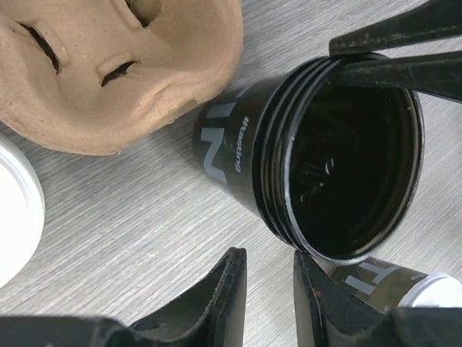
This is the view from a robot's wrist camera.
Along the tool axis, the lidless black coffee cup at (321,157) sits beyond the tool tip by 0.070 metres.
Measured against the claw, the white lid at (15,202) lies left.
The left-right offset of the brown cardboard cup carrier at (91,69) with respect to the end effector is 0.081 metres left.
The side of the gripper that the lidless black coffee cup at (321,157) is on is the right.
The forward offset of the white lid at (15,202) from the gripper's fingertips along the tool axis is 0.023 metres.
